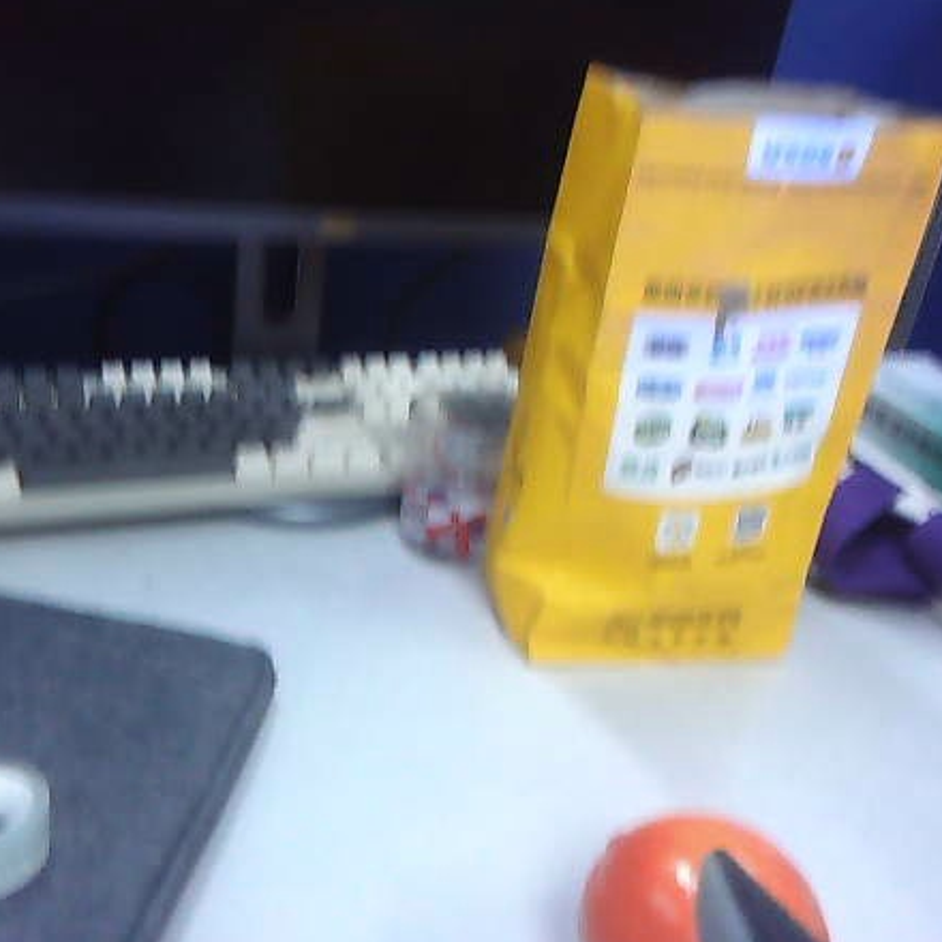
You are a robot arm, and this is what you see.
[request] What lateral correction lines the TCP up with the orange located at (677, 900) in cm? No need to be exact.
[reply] Right 9 centimeters.
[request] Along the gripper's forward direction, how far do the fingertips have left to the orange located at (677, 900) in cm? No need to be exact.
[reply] About 13 centimeters.
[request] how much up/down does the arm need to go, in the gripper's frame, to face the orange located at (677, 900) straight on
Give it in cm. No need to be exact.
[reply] Down 18 centimeters.
